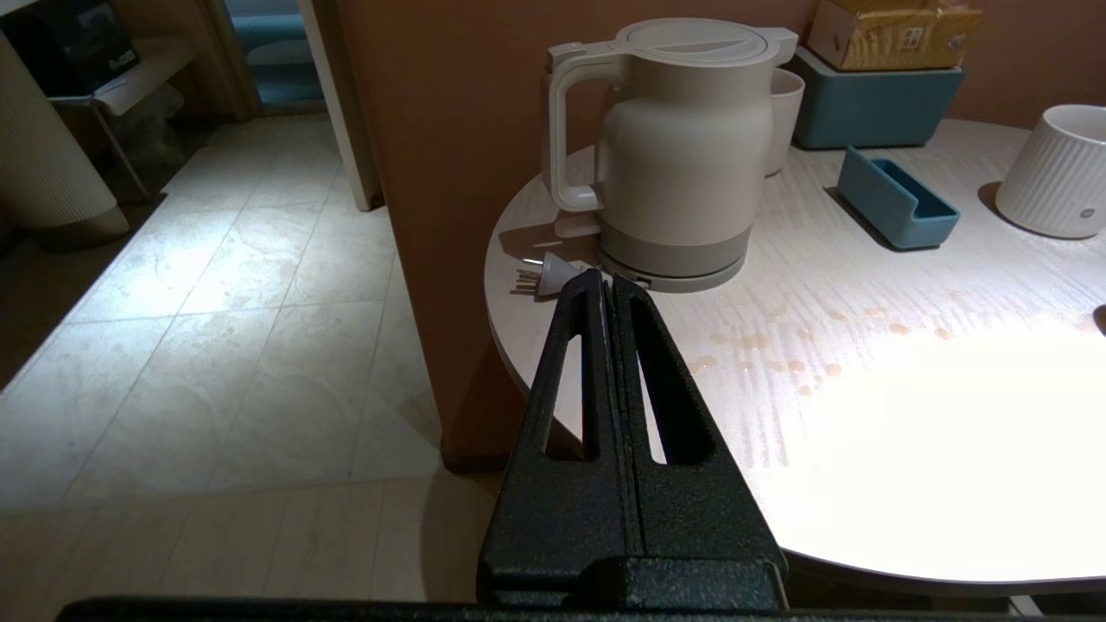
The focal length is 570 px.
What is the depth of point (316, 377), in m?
1.43
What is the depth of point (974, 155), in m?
0.69
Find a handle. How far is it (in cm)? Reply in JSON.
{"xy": [581, 61], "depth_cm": 39.6}
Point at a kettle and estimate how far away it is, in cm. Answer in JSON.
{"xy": [681, 148], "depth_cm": 41.1}
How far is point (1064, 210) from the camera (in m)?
0.54
